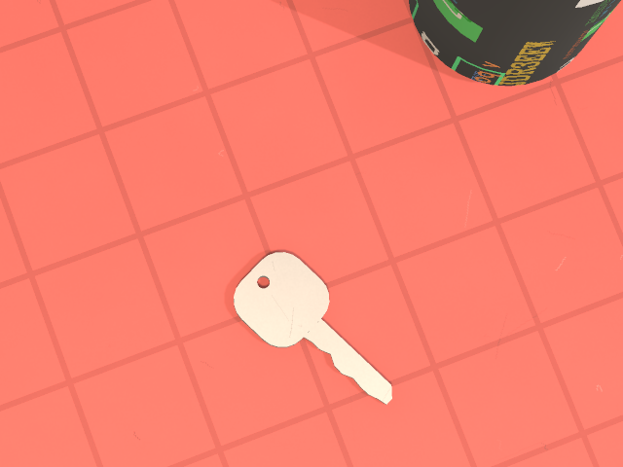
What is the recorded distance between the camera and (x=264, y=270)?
19.30 inches

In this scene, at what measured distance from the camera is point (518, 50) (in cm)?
46.2

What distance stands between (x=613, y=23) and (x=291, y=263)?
13.4 cm

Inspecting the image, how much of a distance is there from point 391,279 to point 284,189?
0.04 meters

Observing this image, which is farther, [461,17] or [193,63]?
[193,63]

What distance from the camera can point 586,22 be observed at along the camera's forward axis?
0.44 m

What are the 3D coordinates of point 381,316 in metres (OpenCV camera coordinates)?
(0.022, 0.026, 0.493)

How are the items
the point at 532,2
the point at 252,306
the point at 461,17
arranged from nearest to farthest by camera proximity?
1. the point at 532,2
2. the point at 461,17
3. the point at 252,306

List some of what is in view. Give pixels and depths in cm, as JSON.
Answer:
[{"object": "key", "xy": [300, 317], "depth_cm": 48.8}]

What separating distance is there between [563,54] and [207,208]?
0.12 meters

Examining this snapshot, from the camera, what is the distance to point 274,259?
19.33 inches

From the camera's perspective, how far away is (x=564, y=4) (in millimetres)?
419

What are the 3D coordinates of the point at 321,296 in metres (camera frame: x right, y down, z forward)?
(0.003, 0.020, 0.490)

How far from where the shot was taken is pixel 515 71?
19.08 inches

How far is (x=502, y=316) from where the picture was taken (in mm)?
495

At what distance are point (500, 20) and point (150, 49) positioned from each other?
4.82 inches

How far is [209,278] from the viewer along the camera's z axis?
1.613ft

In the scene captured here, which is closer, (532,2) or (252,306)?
(532,2)
